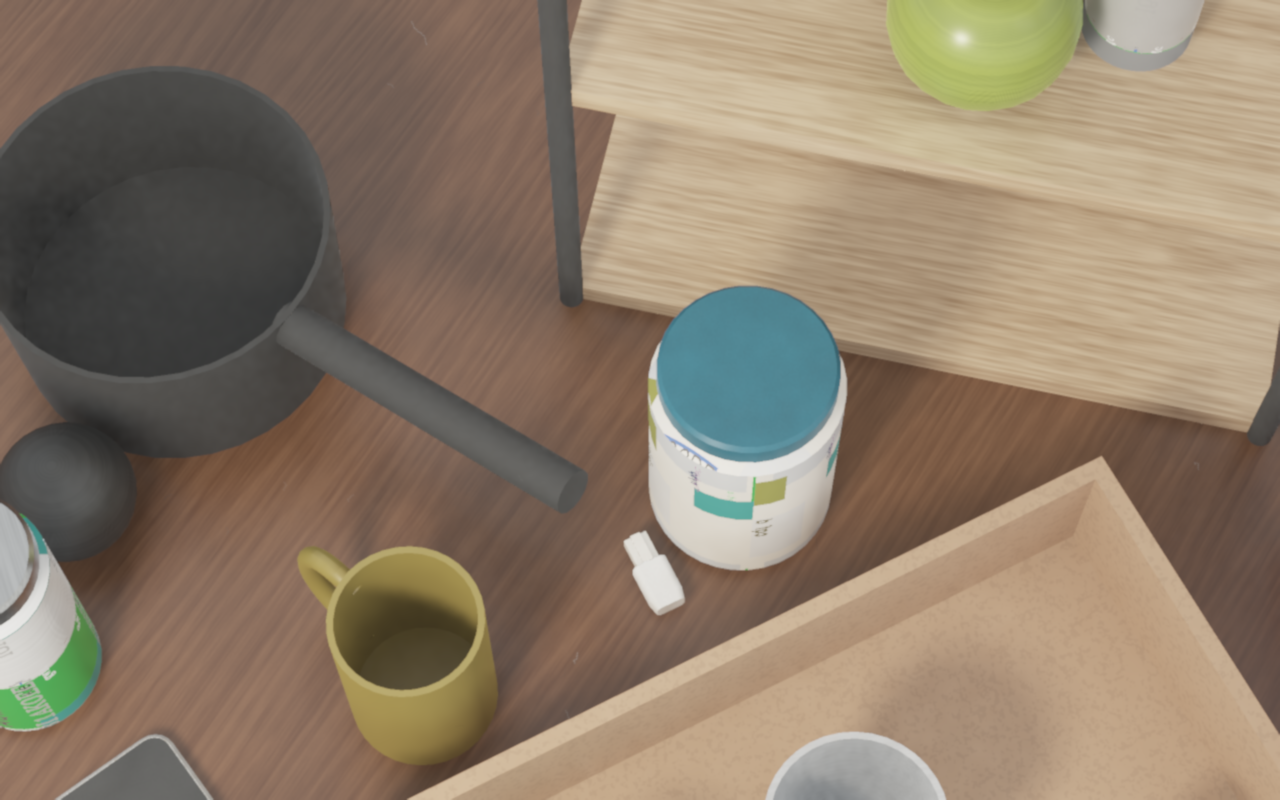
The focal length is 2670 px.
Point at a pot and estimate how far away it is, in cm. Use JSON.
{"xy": [195, 269], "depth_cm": 135.7}
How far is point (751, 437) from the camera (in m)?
1.165
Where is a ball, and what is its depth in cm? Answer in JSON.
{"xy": [70, 488], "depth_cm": 124.4}
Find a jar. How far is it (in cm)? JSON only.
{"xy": [744, 426], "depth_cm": 116.7}
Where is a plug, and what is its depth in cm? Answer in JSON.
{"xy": [654, 574], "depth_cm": 128.0}
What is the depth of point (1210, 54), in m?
1.172
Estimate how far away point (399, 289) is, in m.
1.356
